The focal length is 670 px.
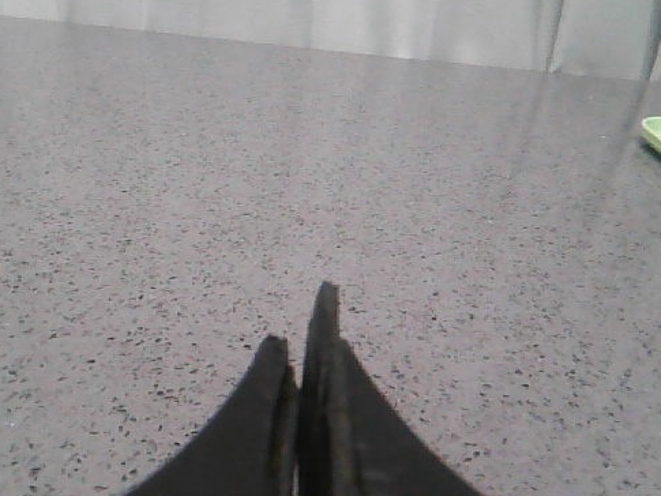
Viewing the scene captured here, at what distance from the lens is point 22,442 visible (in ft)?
0.640

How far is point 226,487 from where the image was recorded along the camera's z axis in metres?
0.071

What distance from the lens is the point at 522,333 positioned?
0.893 feet

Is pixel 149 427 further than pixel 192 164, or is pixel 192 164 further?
pixel 192 164

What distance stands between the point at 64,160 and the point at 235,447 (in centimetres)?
34.1

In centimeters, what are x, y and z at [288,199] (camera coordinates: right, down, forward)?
(-2.3, -2.7, 36.5)

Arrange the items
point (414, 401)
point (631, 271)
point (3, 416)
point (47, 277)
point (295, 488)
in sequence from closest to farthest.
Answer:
point (295, 488), point (3, 416), point (414, 401), point (47, 277), point (631, 271)

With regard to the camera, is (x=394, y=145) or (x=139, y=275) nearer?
(x=139, y=275)

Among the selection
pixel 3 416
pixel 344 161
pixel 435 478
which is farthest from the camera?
pixel 344 161

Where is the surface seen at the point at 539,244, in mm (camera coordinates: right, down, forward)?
(106, -2, 346)

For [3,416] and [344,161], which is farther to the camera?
[344,161]

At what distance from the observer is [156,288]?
0.274 m

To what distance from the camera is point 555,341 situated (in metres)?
0.269

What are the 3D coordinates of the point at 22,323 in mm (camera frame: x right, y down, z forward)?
(-113, 28, 244)

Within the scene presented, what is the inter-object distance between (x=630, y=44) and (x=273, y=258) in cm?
58.1

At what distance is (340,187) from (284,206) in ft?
0.152

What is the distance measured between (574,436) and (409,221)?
0.158 metres

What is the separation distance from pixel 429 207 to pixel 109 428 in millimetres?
225

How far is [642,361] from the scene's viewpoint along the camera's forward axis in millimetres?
264

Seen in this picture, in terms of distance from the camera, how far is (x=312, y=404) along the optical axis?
113 mm

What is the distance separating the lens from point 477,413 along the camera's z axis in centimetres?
22.7

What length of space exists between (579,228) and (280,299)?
0.184 m

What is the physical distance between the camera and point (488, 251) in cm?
33.2
